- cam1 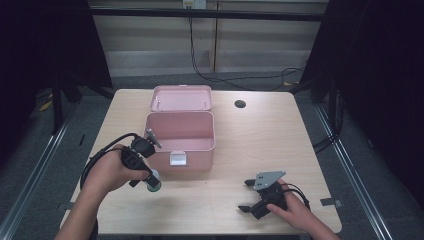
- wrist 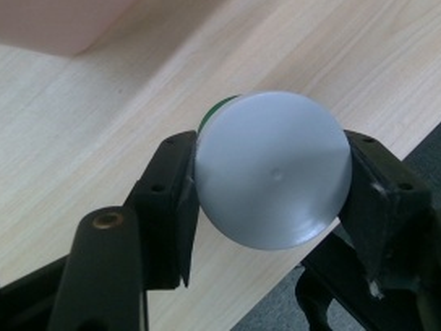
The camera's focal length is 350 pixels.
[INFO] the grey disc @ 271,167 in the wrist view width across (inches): 1.5
